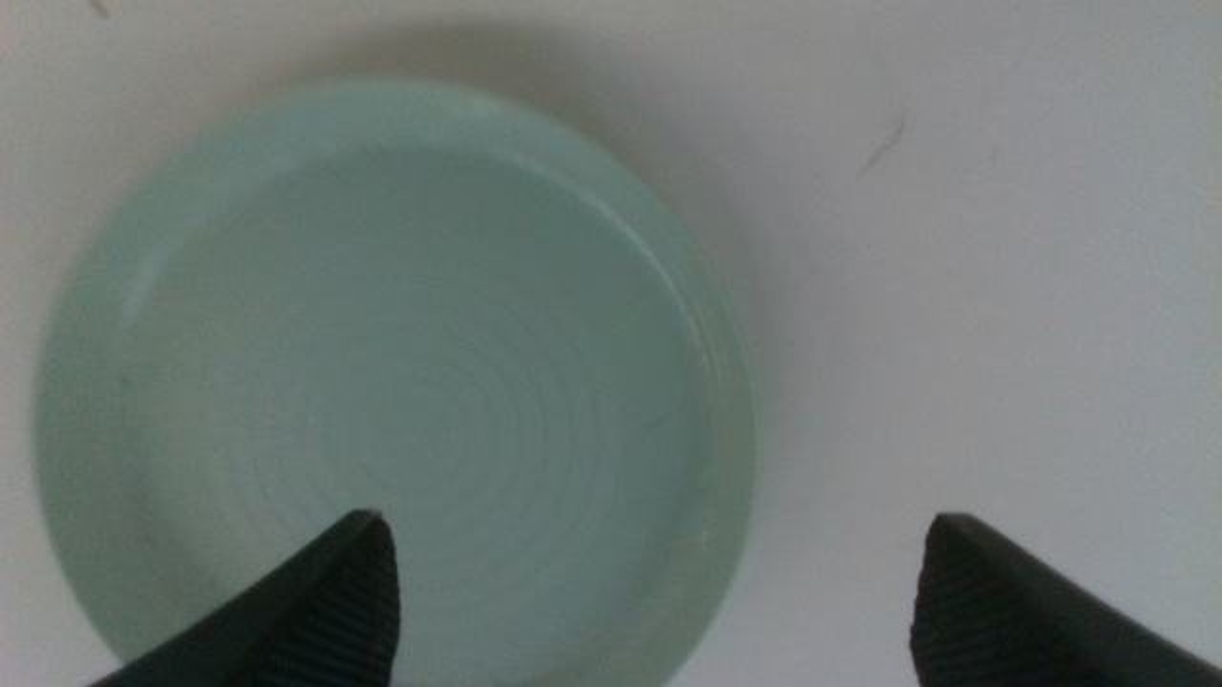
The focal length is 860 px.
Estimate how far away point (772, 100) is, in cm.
22.6
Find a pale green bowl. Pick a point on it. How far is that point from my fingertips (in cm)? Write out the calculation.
Where the fingertips would meet: pixel (659, 572), depth ~ 11.9 cm
Pale green bowl: pixel (392, 382), depth ~ 23.3 cm
Forward = object depth - fingertip depth = 23.3 - 11.9 = 11.4 cm
Right of the fingertips ~ -6.6 cm
Down from the fingertips ~ -2.1 cm
Total distance = sqrt(forward**2 + right**2 + down**2) = sqrt(11.4**2 + (-6.6)**2 + (-2.1)**2) = 13.3 cm
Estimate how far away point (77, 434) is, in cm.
23.6
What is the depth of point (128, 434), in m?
0.236
